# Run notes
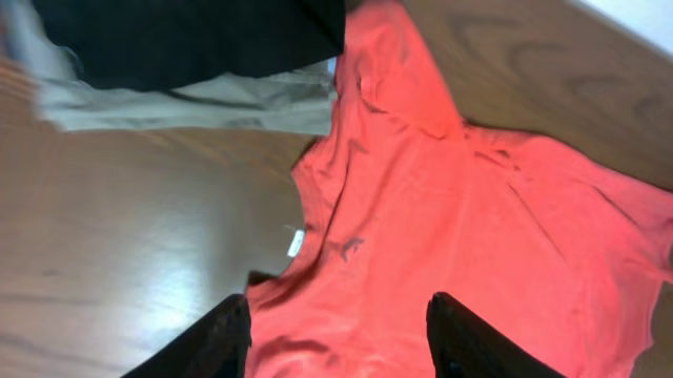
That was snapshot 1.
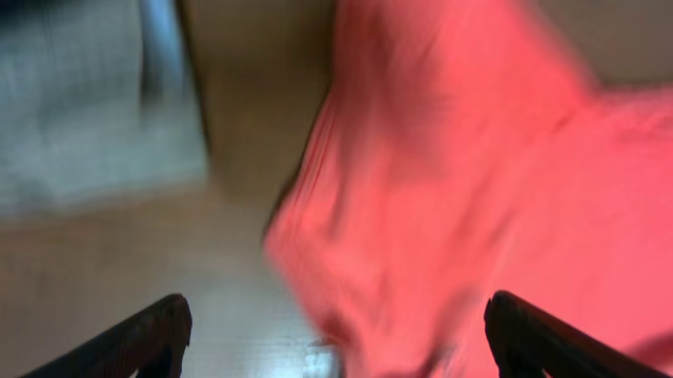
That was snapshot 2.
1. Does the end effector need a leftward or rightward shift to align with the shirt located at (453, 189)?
Right
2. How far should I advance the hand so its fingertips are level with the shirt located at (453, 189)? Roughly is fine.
About 137 mm
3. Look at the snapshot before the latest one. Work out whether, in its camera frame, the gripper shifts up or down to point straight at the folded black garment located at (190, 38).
Up
